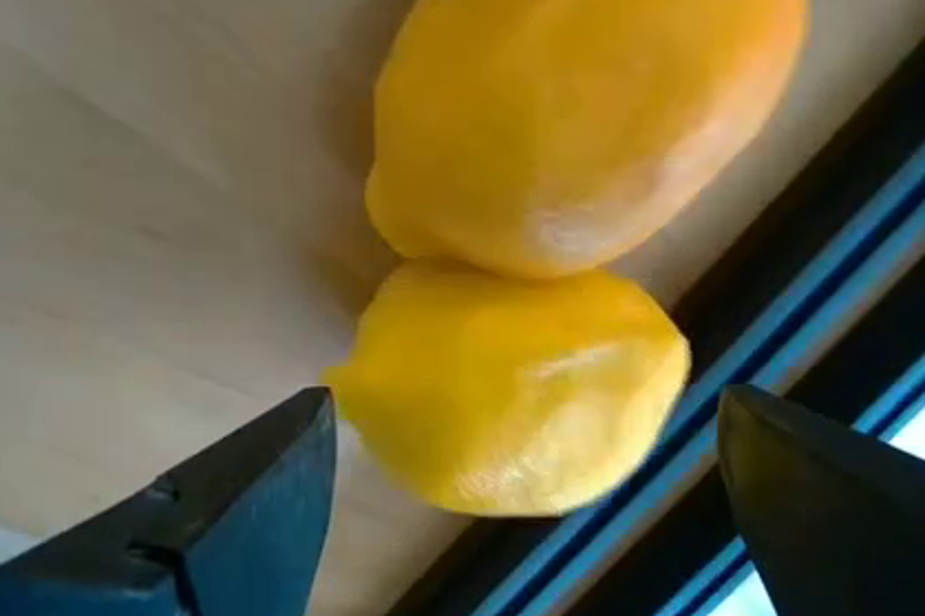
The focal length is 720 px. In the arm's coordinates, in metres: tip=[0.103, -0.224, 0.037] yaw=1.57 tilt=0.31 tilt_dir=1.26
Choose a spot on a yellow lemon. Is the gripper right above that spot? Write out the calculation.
Yellow lemon: pixel (508, 394)
Spot straight below the gripper: (503, 404)
Gap right in the image ≈ 0.001 m
Gap up in the image ≈ 0.002 m
Image right, in the arm's axes = (cos(yaw), sin(yaw)) = (cos(1.57), sin(1.57)) = (0.001, 1.000)
Image up, in the arm's axes = (-sin(yaw), cos(yaw)) = (-1.000, 0.001)
Move = gap right × image right + gap up × image up = 0.001 × (0.001, 1.000) + 0.002 × (-1.000, 0.001) = (-0.002, 0.001) m
Target = tip + move = (0.103, -0.224) + (-0.002, 0.001) = (0.101, -0.223) m
Distance to move = √((-0.002)² + 0.001²) = 0.002 m
Lined up (within 0.02 m)? 0.002 < 0.02, so yes
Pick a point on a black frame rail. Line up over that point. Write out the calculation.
Black frame rail: pixel (897, 195)
Spot straight below the gripper: (503, 404)
Gap right in the image ≈ 0.098 m
Gap up in the image ≈ 0.019 m
Image right, in the arm's axes = (cos(yaw), sin(yaw)) = (cos(1.57), sin(1.57)) = (0.001, 1.000)
Image up, in the arm's axes = (-sin(yaw), cos(yaw)) = (-1.000, 0.001)
Move = gap right × image right + gap up × image up = 0.098 × (0.001, 1.000) + 0.019 × (-1.000, 0.001) = (-0.019, 0.098) m
Target = tip + move = (0.103, -0.224) + (-0.019, 0.098) = (0.084, -0.126) m
Distance to move = √((-0.019)² + 0.098²) = 0.100 m
Already lined up (within 0.02 m)? 0.100 ≥ 0.02, so no
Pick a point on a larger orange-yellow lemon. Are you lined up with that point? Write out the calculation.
Larger orange-yellow lemon: pixel (594, 73)
Spot straight below the gripper: (503, 404)
Gap right in the image ≈ 0.009 m
Gap up in the image ≈ 0.051 m
Image right, in the arm's axes = (cos(yaw), sin(yaw)) = (cos(1.57), sin(1.57)) = (0.001, 1.000)
Image up, in the arm's axes = (-sin(yaw), cos(yaw)) = (-1.000, 0.001)
Move = gap right × image right + gap up × image up = 0.009 × (0.001, 1.000) + 0.051 × (-1.000, 0.001) = (-0.051, 0.009) m
Target = tip + move = (0.103, -0.224) + (-0.051, 0.009) = (0.052, -0.215) m
Distance to move = √((-0.051)² + 0.009²) = 0.052 m
Lined up (within 0.02 m)? 0.052 ≥ 0.02, so no
